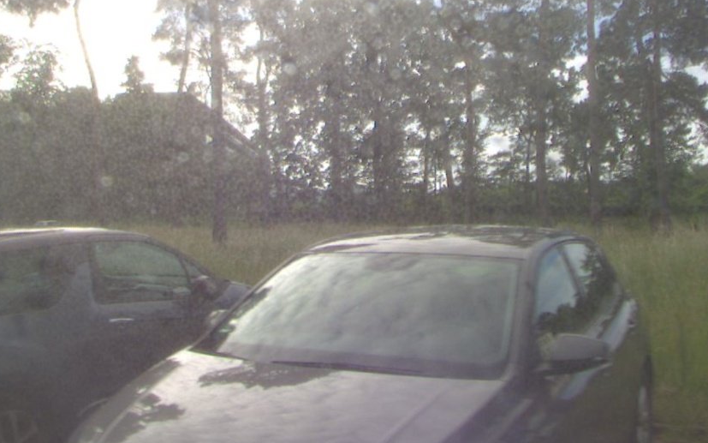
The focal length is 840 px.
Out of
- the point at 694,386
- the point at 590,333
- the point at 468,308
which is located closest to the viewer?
the point at 590,333

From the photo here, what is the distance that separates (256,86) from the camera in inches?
2344

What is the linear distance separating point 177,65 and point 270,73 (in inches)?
300

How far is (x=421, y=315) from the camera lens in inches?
174

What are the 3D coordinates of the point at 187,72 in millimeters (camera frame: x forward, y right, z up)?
(57421, -11494, 9910)

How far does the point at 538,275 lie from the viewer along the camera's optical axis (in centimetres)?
365

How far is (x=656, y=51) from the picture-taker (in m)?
43.5

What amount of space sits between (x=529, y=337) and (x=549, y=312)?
0.44m

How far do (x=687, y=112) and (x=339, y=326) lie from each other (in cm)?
4930

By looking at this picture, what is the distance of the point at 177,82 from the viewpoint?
6184 cm

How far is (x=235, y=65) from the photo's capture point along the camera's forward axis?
197 feet

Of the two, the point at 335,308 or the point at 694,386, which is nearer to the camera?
the point at 335,308

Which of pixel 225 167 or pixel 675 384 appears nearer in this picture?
pixel 675 384

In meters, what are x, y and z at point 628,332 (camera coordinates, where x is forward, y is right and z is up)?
(4.48, 1.42, -0.55)

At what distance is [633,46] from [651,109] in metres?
6.14

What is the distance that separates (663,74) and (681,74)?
118 cm

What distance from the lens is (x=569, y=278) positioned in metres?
4.11

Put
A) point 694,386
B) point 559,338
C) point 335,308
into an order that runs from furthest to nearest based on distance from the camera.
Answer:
point 694,386, point 335,308, point 559,338

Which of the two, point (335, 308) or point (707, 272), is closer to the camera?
point (335, 308)

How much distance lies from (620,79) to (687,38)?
619 cm

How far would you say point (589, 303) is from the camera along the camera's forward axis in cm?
426

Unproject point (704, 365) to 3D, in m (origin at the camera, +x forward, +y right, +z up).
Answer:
(6.78, 2.72, -1.08)

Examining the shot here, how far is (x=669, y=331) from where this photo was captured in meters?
7.92
